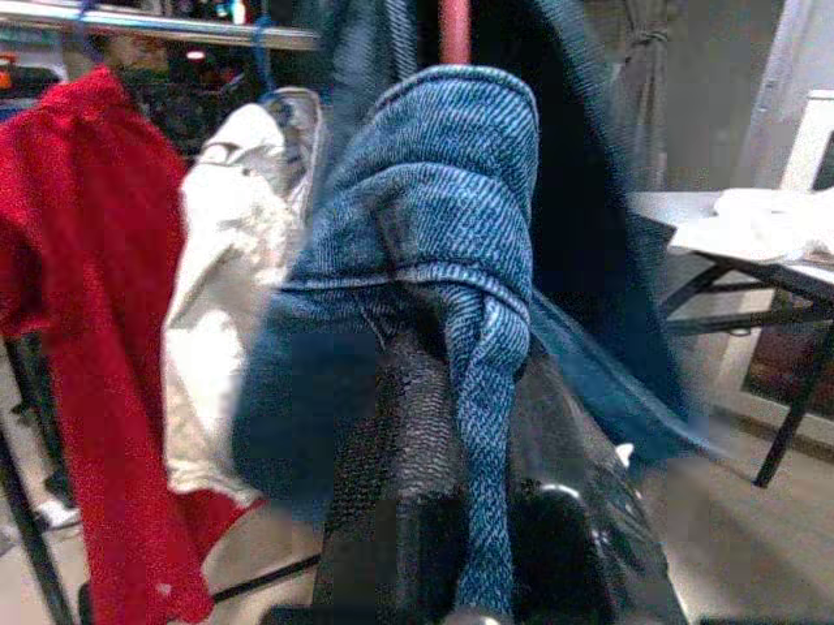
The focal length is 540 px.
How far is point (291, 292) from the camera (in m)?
0.105
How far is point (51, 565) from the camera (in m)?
0.680
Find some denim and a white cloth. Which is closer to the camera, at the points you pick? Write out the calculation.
Denim: at (418, 237), depth: about 7.7 cm
White cloth: at (244, 189), depth: about 49.3 cm
Depths: 7.7 < 49.3
Closer: denim
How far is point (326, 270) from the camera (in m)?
0.098
